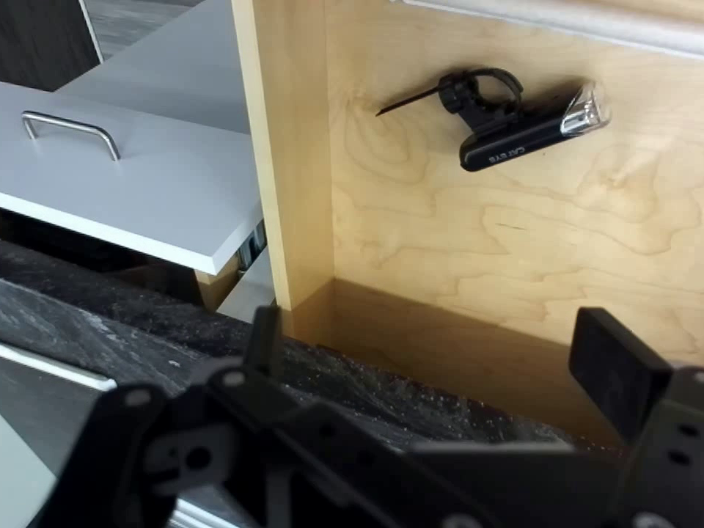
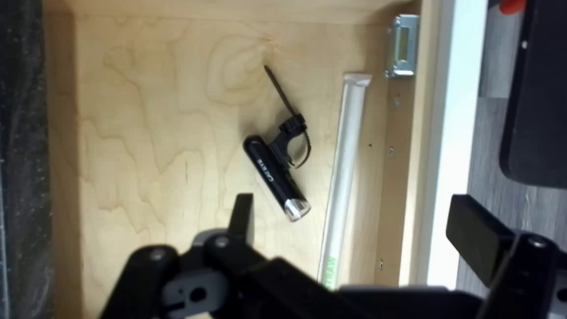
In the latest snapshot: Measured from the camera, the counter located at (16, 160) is twenty-one centimetres away.
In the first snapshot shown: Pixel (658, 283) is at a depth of thirty-nine centimetres.
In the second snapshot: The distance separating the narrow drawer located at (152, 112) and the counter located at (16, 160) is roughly fifteen centimetres.
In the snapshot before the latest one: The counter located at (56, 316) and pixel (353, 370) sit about twenty-seven centimetres from each other.
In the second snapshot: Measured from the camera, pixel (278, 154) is thirty-two centimetres away.
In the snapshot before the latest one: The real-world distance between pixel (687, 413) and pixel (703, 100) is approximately twenty-six centimetres.
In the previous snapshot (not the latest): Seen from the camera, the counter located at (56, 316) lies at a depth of forty-five centimetres.
